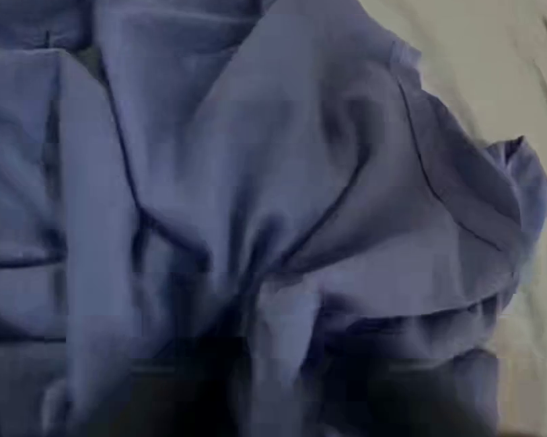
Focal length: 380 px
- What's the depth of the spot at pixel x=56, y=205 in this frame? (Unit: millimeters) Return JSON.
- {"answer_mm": 108}
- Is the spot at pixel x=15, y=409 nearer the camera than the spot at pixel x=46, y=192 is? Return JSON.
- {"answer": true}
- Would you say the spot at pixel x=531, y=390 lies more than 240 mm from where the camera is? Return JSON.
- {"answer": false}
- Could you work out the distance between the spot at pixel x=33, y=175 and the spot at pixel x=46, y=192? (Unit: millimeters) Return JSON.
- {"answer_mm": 8}
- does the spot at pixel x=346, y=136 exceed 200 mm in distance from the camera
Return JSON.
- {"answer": false}
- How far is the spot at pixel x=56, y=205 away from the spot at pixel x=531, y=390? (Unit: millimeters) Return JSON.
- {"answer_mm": 221}
